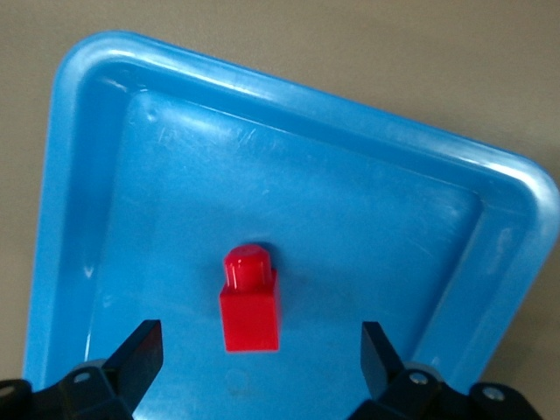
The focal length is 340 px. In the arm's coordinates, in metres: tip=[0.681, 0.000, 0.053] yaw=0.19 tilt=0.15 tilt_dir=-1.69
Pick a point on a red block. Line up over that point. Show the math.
Red block: pixel (249, 297)
Where the gripper would land: (265, 319)
Offset right in the picture ≈ -0.008 m
Offset up in the picture ≈ 0.014 m
Picture right, in the arm's axes = (cos(yaw), sin(yaw)) = (cos(0.19), sin(0.19)) = (0.982, 0.189)
Picture up, in the arm's axes = (-sin(yaw), cos(yaw)) = (-0.189, 0.982)
Move = offset right × picture right + offset up × picture up = -0.008 × (0.982, 0.189) + 0.014 × (-0.189, 0.982) = (-0.011, 0.012) m
Target = tip + move = (0.681, 0.000) + (-0.011, 0.012) = (0.670, 0.012) m
Distance to move = √((-0.011)² + 0.012²) = 0.016 m
Lined up before moving (within 0.02 m)? 0.016 < 0.02, so yes
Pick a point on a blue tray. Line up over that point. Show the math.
Blue tray: pixel (411, 227)
Where the gripper would land: (265, 319)
Offset right in the picture ≈ 0.086 m
Offset up in the picture ≈ 0.044 m
Picture right, in the arm's axes = (cos(yaw), sin(yaw)) = (cos(0.19), sin(0.19)) = (0.982, 0.189)
Picture up, in the arm's axes = (-sin(yaw), cos(yaw)) = (-0.189, 0.982)
Move = offset right × picture right + offset up × picture up = 0.086 × (0.982, 0.189) + 0.044 × (-0.189, 0.982) = (0.076, 0.059) m
Target = tip + move = (0.681, 0.000) + (0.076, 0.059) = (0.757, 0.059) m
Distance to move = √(0.076² + 0.059²) = 0.096 m
Lined up before moving (within 0.02 m)? 0.096 ≥ 0.02, so no
